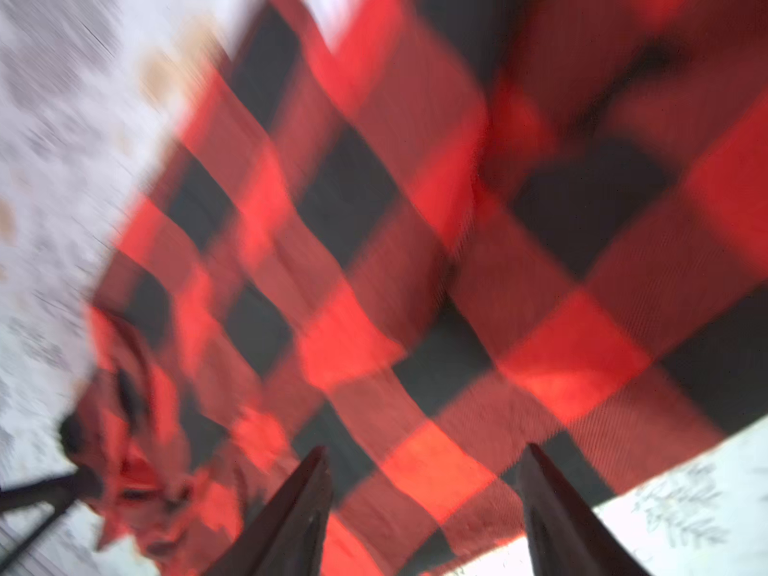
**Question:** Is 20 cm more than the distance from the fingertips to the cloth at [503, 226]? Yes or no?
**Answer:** Yes

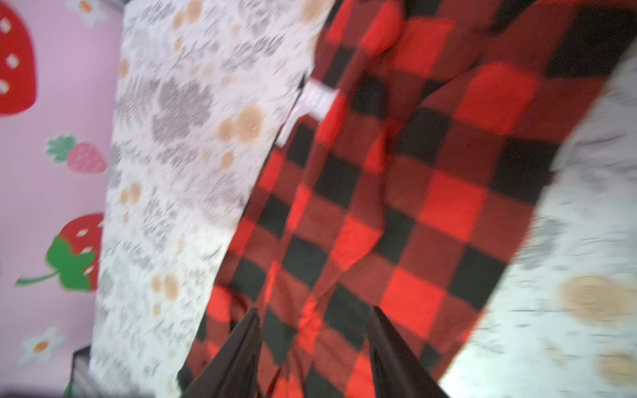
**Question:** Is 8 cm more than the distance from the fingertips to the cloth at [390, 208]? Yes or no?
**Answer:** No

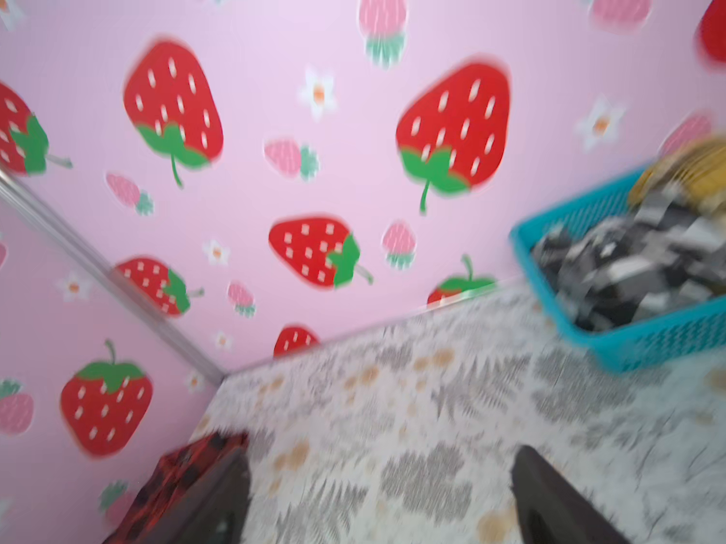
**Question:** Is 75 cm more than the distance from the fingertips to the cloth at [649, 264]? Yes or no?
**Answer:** Yes

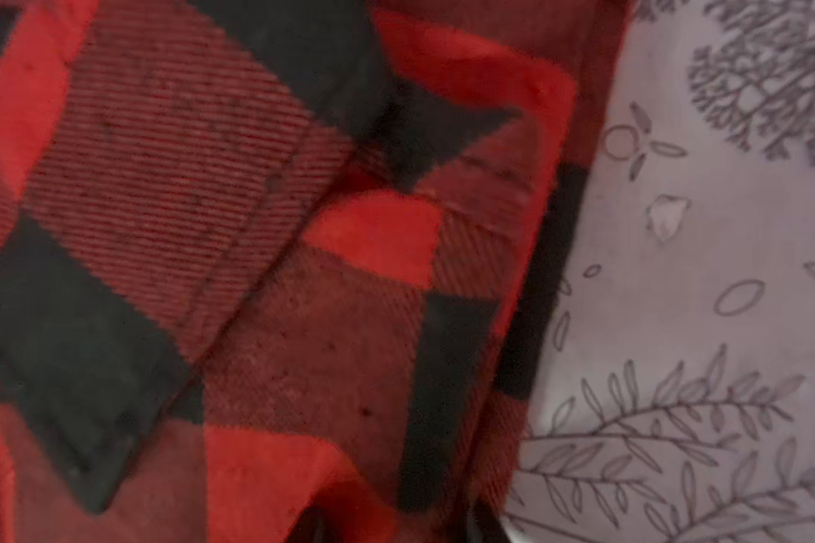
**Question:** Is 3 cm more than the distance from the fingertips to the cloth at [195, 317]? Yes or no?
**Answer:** No

